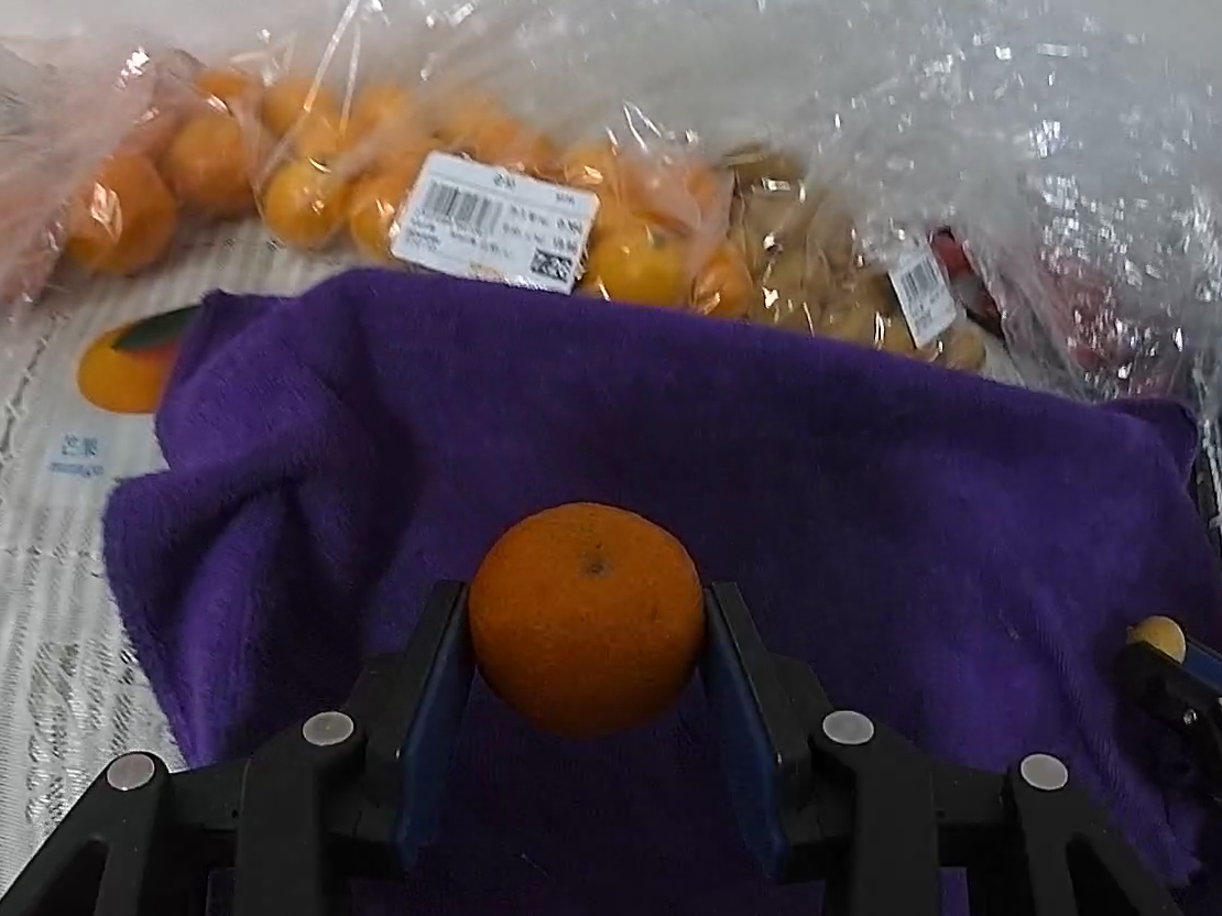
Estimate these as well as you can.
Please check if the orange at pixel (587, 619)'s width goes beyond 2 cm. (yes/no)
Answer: Yes.
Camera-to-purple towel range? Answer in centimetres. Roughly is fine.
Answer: 19 cm.
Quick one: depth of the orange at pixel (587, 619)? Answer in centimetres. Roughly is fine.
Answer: 10 cm.
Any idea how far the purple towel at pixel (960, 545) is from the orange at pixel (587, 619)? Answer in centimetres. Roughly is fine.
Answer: 15 cm.
